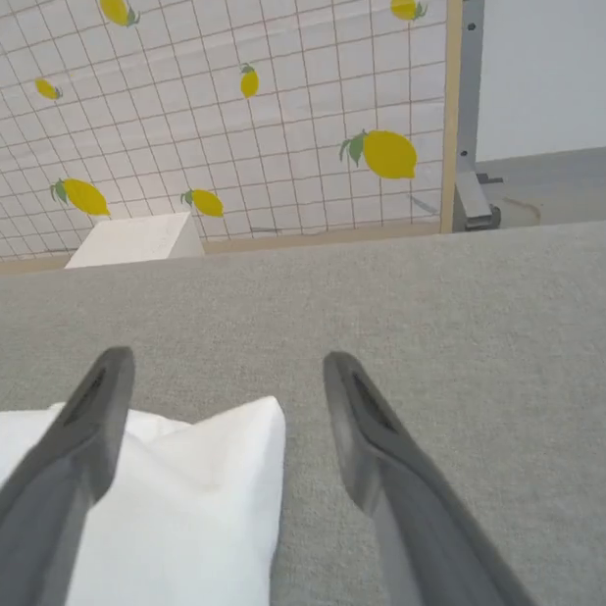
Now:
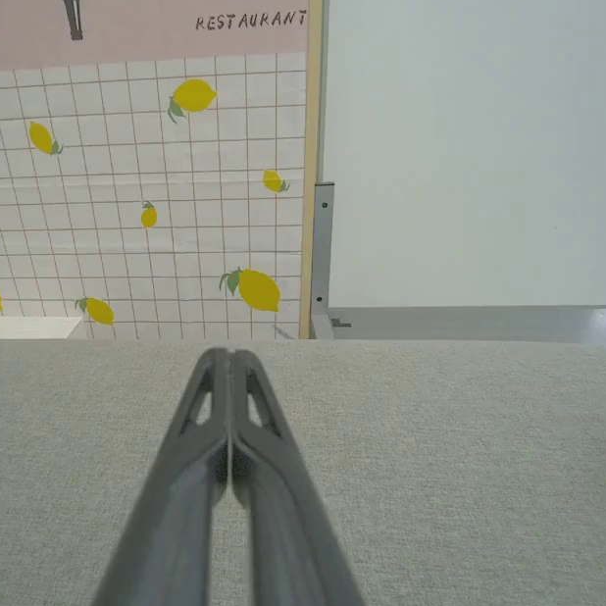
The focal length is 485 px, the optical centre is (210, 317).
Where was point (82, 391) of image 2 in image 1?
[207, 336]
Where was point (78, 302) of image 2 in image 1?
[184, 196]
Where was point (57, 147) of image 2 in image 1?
[133, 16]
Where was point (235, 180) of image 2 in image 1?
[354, 15]
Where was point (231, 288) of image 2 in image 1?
[355, 157]
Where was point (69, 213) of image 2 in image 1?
[159, 95]
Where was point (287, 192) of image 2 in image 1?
[424, 18]
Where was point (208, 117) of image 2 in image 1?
out of view
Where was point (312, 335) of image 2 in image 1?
[456, 203]
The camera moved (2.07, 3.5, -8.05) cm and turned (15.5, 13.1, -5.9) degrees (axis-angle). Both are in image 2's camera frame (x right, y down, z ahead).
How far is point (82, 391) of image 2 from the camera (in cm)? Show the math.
Same point in image 1: (207, 336)
Lens distortion: small
With the camera's turn undone = (207, 336) rotated by (-15.5, -13.1, 5.9) degrees = (81, 469)
Disparity in y = 469 - 391 = 78 px
Pixels from centre = 469 - 317 = 152 px
Depth = (focal length * move down - pixels from centre * move ahead) / disparity = (485 * 3.5 - 152 * (-8.05)) / 78 = (1697.5 - (-1223.6)) / 78 = 2921.1 / 78 = 37.4 cm
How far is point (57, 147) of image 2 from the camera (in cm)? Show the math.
Same point in image 1: (133, 16)
Lens distortion: small
With the camera's turn undone = (133, 16) rotated by (-15.5, -13.1, 5.9) degrees = (53, 153)
Disparity in y = 153 - 147 = 6 px, too small to triangulate
Depth ≈ 87.0 cm
